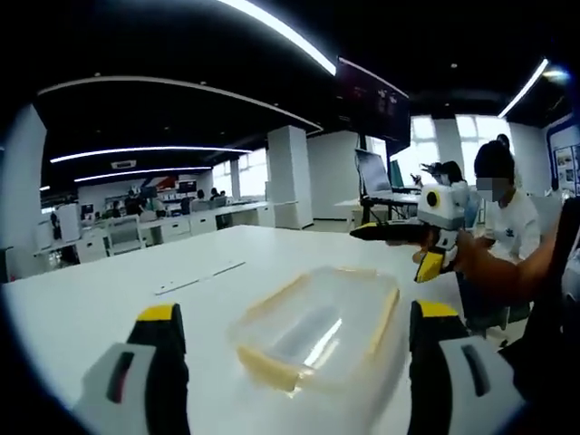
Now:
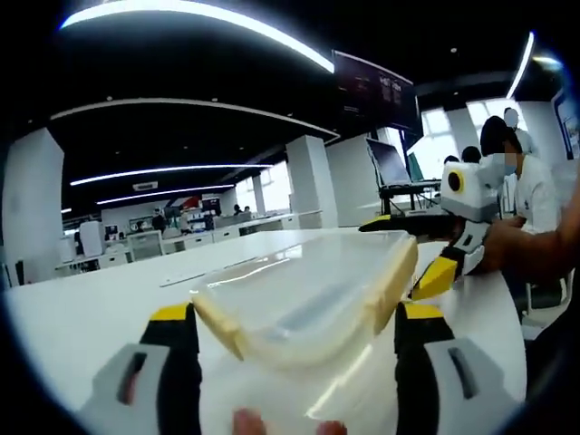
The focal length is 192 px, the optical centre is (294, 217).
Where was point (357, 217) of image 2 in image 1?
[332, 212]
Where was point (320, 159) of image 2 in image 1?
[300, 150]
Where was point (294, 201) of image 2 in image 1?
[271, 189]
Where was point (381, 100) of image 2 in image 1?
[375, 110]
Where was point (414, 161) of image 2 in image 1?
[396, 168]
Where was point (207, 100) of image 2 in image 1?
[196, 82]
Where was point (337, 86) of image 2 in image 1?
[335, 94]
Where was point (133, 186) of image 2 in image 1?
[112, 164]
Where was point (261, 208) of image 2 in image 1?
[236, 193]
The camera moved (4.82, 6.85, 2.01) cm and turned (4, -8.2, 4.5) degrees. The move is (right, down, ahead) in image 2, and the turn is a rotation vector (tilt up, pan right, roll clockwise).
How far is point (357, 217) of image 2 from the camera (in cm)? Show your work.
Same point in image 1: (332, 212)
Lens distortion: small
Without the rotation = (332, 212) rotated by (-4, 8.2, -4.5) degrees = (362, 221)
Shift in x = 362 - 357 = 5 px, too small to triangulate
Depth by eye: about 470.1 cm
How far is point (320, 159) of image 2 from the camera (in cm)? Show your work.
Same point in image 1: (300, 150)
Lens distortion: small
Without the rotation = (300, 150) rotated by (-4, 8.2, -4.5) degrees = (323, 163)
Shift in y = 163 - 159 = 4 px, too small to triangulate
Depth by eye: about 445.8 cm
